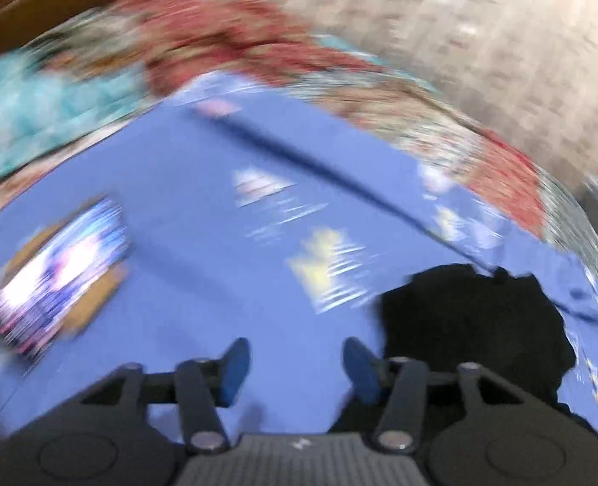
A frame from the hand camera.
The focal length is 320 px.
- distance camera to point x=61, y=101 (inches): 14
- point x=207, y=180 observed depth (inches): 17
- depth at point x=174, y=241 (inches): 13
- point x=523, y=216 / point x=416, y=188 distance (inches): 12
